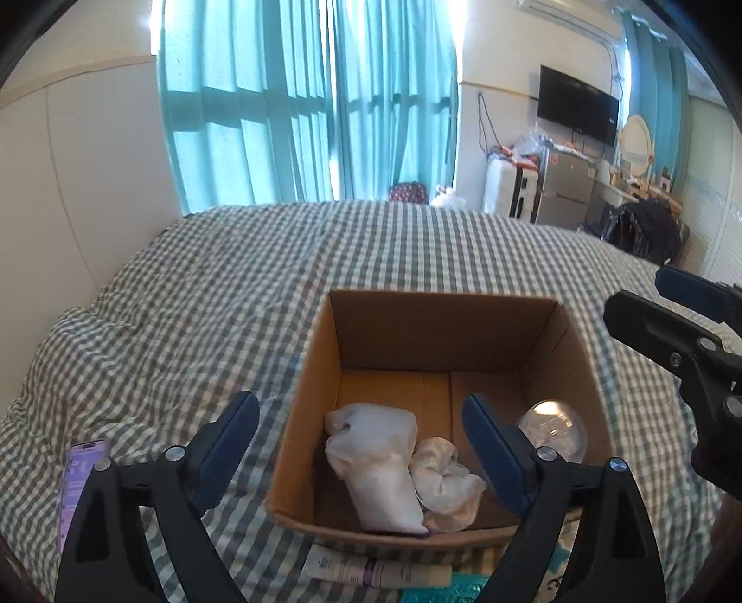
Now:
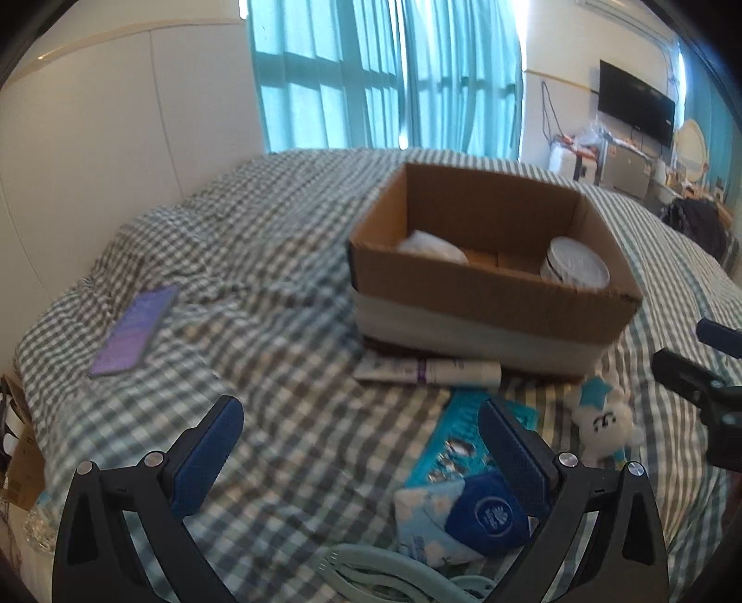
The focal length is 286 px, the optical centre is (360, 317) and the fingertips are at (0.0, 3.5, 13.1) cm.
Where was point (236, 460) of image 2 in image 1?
out of view
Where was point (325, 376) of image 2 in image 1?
[279, 576]
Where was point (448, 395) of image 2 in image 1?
[399, 590]
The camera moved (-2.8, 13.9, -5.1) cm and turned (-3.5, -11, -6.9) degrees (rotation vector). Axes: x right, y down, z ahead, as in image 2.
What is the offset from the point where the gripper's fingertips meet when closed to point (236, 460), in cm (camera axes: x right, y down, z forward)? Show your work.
Same point in image 1: out of view, so can't triangulate
Depth by eye ≈ 17.0 cm
Right of the camera ≈ -8.7 cm
Down from the camera ≈ 10.1 cm
From the fingertips = (right, down, depth) - fingertips = (-8.7, 10.1, 17.0) - (0.0, 3.5, 13.1) = (-8.7, 6.6, 3.9) cm
Between the fingers? no
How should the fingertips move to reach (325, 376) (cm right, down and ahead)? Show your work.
Same point in image 1: (279, 576)
Lens distortion: too large to triangulate
Depth by eye ≈ 22.1 cm
Right of the camera ≈ -2.8 cm
Down from the camera ≈ 4.7 cm
From the fingertips = (right, down, depth) - fingertips = (-2.8, 4.7, 22.1) - (0.0, 3.5, 13.1) = (-2.8, 1.2, 9.0) cm
Between the fingers? no
